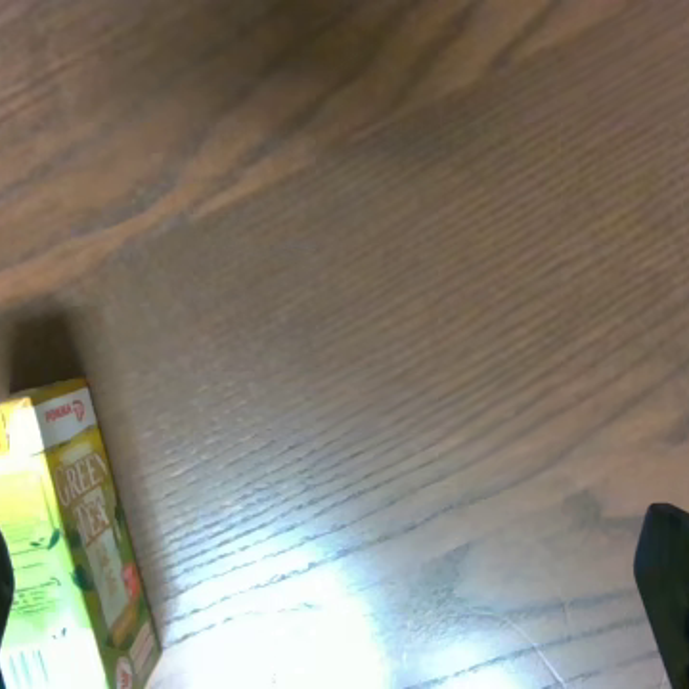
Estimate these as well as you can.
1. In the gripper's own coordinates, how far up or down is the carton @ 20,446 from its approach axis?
The up/down move of the end effector in its own frame that lines it up with the carton @ 20,446 is 5.5 centimetres down.
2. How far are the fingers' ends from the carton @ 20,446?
The gap between the jaw tips and the carton @ 20,446 is about 16.3 centimetres.
